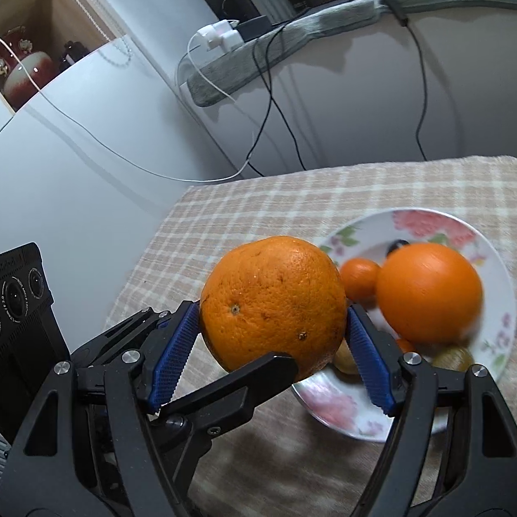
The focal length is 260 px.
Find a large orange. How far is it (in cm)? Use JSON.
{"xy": [274, 294], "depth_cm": 9.5}
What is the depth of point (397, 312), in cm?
13.3
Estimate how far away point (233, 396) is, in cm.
7.4
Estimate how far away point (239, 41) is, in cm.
35.3
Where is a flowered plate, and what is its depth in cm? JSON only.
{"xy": [339, 402], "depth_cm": 13.8}
